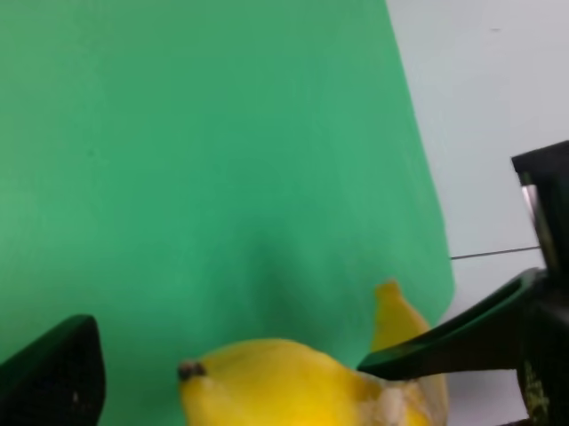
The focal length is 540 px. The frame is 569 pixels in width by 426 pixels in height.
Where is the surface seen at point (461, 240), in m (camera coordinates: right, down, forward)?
(0.180, 0.033, 0.551)

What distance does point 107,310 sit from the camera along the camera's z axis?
185 mm

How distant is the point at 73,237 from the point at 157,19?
0.325ft

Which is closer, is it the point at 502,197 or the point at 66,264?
the point at 66,264

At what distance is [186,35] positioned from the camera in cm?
23.6

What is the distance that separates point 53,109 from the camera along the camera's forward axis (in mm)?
181

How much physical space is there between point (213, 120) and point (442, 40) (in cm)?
32.0

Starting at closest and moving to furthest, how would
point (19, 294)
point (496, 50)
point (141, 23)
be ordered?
point (19, 294) < point (141, 23) < point (496, 50)

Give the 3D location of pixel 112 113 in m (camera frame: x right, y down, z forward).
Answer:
(-0.063, -0.035, 0.199)

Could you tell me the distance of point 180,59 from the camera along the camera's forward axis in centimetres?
23.1

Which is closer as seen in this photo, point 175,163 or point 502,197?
point 175,163

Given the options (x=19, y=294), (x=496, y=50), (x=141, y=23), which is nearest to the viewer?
(x=19, y=294)

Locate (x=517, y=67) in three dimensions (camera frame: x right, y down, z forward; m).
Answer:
(0.210, -0.127, 0.491)

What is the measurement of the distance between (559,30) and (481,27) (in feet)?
0.212

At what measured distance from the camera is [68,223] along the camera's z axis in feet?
0.588

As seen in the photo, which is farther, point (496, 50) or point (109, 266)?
point (496, 50)

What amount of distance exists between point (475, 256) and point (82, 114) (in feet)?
1.495

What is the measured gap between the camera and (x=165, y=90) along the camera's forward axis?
222 millimetres

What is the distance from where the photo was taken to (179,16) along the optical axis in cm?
23.4

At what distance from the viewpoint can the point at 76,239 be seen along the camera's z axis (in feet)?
0.594

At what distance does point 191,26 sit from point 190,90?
0.098ft

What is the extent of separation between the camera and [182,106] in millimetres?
229
